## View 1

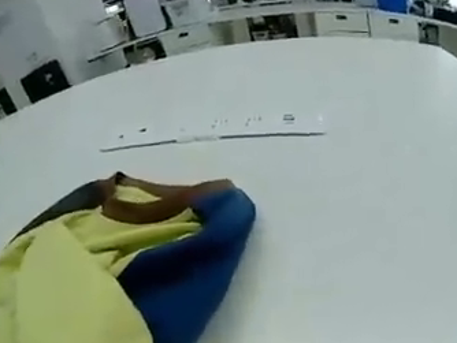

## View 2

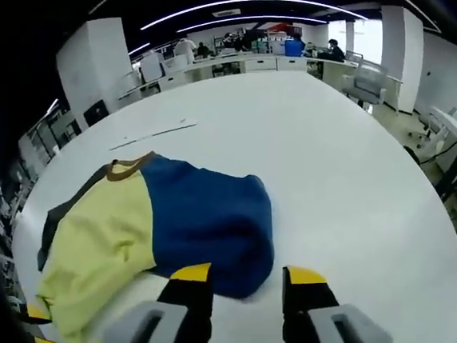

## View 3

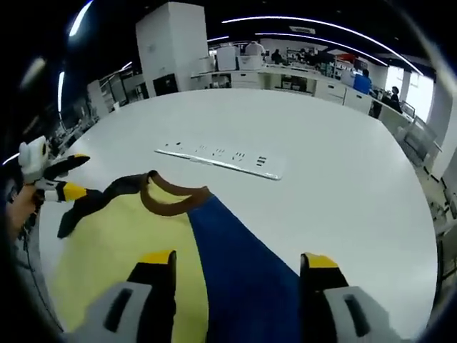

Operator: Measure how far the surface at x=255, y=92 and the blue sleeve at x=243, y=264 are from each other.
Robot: ~74.1 centimetres
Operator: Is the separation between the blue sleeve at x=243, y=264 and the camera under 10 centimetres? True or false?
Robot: false
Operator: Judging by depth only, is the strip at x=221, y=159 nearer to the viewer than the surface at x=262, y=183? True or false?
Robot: false
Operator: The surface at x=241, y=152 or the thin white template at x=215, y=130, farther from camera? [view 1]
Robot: the thin white template at x=215, y=130
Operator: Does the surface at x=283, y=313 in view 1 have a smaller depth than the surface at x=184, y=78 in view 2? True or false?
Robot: true
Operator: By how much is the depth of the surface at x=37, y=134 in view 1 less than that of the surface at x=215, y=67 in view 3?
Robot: 106.3 centimetres
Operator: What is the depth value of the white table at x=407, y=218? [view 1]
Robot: ~19.3 centimetres
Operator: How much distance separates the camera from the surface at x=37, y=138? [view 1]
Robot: ~56.5 centimetres
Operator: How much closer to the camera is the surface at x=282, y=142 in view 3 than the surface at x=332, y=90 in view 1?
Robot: 10.5 centimetres
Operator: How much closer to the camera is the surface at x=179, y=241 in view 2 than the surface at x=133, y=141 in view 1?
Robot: 23.5 centimetres
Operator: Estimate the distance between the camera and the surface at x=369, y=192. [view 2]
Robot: ~16.1 centimetres
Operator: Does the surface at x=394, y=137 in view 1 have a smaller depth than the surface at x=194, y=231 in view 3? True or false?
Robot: false
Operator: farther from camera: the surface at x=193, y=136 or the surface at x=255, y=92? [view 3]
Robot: the surface at x=255, y=92
